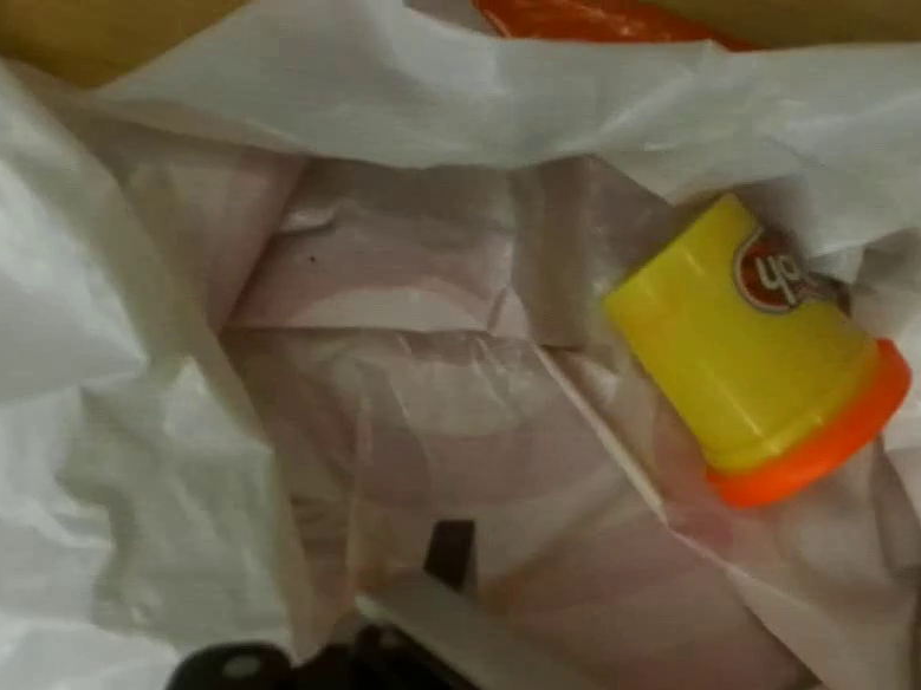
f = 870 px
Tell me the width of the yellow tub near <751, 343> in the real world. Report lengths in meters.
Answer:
About 0.040 m
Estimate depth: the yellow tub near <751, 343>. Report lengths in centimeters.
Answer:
About 17.8 cm
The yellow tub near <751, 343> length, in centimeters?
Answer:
About 5.7 cm
